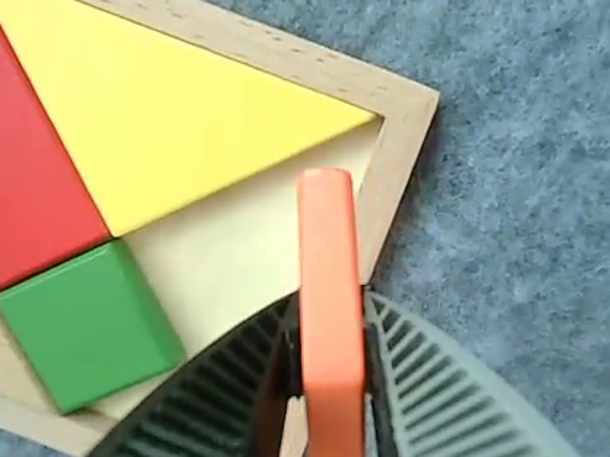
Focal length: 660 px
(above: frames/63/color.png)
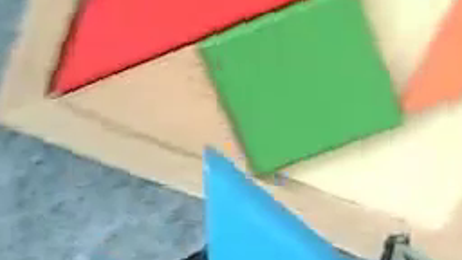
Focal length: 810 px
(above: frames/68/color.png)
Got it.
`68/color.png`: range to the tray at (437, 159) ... 20 cm.
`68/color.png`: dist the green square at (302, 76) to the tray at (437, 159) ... 4 cm.
